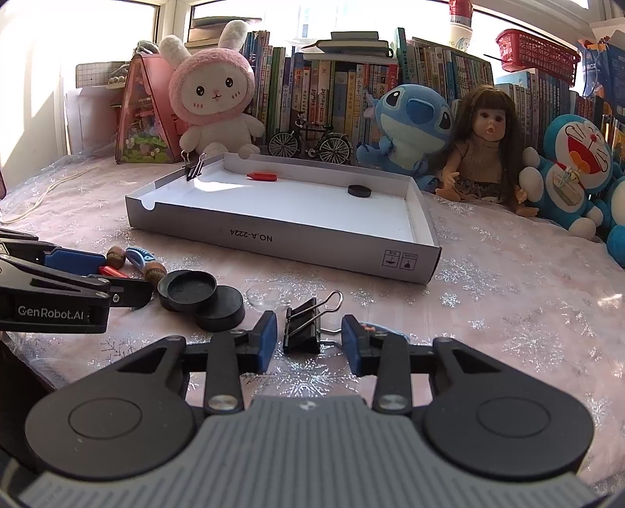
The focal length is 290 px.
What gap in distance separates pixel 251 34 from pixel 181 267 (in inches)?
22.25

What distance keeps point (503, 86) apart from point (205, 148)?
0.646 m

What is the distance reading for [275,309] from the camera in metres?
0.187

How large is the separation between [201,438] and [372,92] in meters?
0.649

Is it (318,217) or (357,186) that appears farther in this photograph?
(357,186)

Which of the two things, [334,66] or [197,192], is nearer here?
[197,192]

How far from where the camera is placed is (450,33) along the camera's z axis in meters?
0.514

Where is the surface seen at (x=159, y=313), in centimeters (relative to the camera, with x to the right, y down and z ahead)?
(-9.8, 4.2, 17.0)

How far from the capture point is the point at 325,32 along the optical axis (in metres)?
0.665

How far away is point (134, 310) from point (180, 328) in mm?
41

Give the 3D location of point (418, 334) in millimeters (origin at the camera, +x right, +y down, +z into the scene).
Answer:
(71, 56, 176)

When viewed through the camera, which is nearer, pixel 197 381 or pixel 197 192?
pixel 197 381

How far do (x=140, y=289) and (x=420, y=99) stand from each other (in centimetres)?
47.1

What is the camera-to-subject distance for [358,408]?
55 millimetres

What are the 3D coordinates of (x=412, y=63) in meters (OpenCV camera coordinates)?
(0.229, -0.408, 0.518)

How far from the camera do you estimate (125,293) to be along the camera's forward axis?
0.506ft

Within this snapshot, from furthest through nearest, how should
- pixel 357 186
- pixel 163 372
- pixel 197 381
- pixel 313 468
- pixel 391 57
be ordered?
pixel 391 57 > pixel 357 186 > pixel 197 381 > pixel 163 372 > pixel 313 468

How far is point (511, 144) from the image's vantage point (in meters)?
0.410

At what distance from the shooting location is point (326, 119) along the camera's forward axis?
602 millimetres

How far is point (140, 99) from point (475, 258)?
0.660m

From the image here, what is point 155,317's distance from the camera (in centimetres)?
16.7

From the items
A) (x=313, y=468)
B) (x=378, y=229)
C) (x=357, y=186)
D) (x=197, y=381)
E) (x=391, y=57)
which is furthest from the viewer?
(x=391, y=57)

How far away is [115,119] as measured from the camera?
0.641 metres
